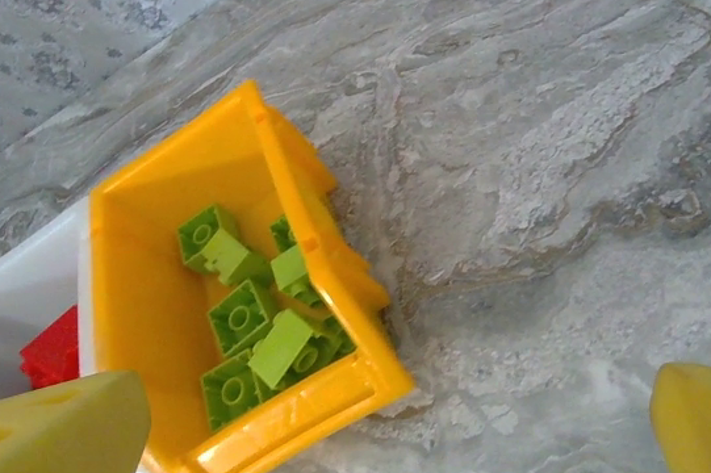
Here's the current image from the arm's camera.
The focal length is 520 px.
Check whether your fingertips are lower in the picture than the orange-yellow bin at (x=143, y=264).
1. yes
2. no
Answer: 1.
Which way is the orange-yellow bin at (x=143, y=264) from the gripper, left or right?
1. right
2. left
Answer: 2.
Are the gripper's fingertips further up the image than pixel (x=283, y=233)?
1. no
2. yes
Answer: 1.
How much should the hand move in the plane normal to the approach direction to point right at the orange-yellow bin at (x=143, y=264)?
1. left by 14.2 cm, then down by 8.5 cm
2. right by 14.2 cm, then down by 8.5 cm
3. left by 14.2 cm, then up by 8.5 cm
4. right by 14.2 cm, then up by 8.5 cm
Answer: 1.
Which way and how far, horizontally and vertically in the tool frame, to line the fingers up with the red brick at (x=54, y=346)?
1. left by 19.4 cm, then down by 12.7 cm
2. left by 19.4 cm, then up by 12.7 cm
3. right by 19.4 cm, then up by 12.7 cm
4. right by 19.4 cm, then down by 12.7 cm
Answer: 1.
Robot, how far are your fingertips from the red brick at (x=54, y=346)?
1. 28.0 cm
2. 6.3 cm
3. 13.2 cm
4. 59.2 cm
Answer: 1.
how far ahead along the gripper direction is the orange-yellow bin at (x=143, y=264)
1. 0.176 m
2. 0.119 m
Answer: 1.
